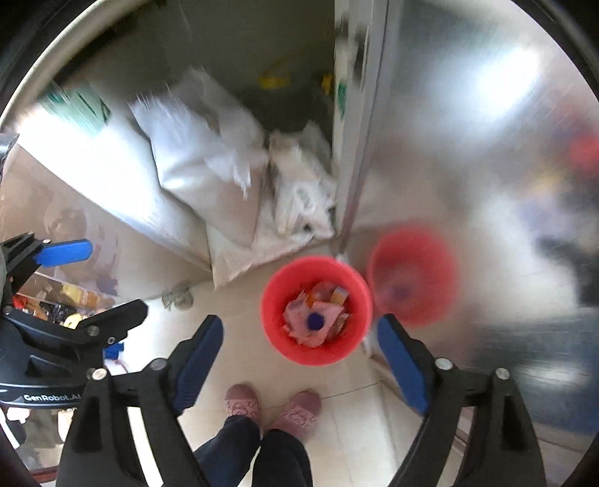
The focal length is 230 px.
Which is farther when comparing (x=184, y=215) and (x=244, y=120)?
(x=184, y=215)

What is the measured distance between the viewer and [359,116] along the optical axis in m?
0.200

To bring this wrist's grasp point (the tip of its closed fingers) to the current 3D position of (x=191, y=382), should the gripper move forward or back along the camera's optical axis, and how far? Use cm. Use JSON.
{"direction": "back", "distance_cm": 5.8}

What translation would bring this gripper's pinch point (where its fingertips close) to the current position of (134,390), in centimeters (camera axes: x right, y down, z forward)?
(-6.1, 1.2, -7.4)

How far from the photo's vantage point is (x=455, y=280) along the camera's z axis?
0.153m

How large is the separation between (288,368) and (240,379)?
0.168 m

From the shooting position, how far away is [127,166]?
0.914 ft

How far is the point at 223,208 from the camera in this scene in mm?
448

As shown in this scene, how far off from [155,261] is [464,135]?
1.872 feet

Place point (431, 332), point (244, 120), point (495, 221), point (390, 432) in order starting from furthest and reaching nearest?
1. point (390, 432)
2. point (244, 120)
3. point (431, 332)
4. point (495, 221)

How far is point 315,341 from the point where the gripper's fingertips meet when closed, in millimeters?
482

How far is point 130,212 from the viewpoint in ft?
0.936

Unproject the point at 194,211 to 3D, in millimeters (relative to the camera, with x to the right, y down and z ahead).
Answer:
(-283, -115, 546)

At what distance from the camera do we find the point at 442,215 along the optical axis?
0.148 m

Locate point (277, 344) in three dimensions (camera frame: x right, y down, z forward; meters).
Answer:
(-0.051, 0.188, 0.456)

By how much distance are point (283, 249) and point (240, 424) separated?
19.95 inches

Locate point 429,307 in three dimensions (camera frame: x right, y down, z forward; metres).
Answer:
(0.137, 0.056, 0.214)

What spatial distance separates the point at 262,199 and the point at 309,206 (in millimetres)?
149

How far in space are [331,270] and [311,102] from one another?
0.361 m

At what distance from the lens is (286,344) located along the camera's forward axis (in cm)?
50.7

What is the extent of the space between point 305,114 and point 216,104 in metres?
0.173

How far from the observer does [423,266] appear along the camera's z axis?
0.684 feet

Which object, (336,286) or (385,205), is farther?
(336,286)

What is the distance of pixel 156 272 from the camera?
1.702 ft

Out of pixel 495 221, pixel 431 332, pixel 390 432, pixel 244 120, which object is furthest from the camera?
pixel 390 432

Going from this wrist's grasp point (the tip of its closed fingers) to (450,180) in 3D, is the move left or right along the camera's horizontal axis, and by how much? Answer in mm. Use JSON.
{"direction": "right", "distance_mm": 97}

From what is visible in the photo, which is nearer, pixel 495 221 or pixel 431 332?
pixel 495 221
